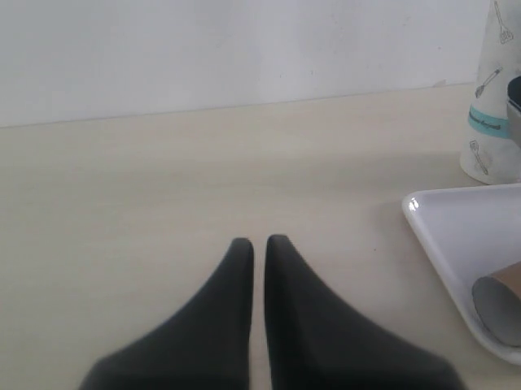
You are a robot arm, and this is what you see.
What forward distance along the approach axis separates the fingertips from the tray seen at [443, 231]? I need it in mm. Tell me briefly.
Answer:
Around 228 mm forward.
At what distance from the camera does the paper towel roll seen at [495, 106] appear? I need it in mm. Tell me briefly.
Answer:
Approximately 403 mm.
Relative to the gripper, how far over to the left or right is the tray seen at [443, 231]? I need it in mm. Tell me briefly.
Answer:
167 mm to the right, approximately.
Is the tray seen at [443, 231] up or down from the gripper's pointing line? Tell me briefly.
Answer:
You'd move down.
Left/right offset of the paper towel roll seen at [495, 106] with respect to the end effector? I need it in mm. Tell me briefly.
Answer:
Looks like 233 mm to the right.
